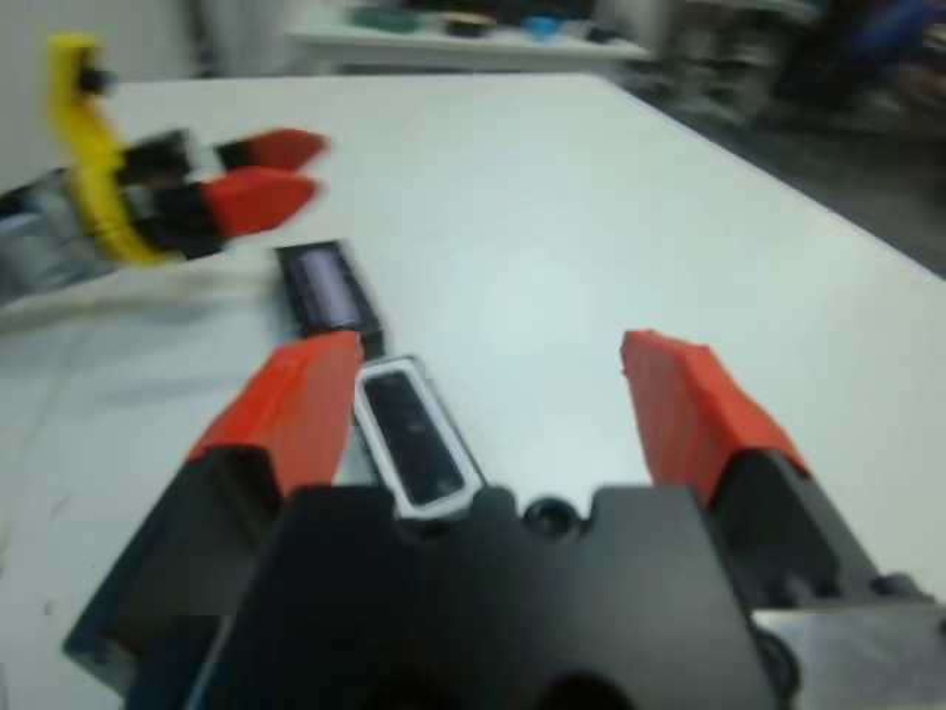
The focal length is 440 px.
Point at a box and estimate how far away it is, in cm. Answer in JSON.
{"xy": [439, 500], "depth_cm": 20.4}
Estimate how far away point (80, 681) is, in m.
0.159
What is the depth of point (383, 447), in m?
0.219
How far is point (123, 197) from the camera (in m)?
0.225
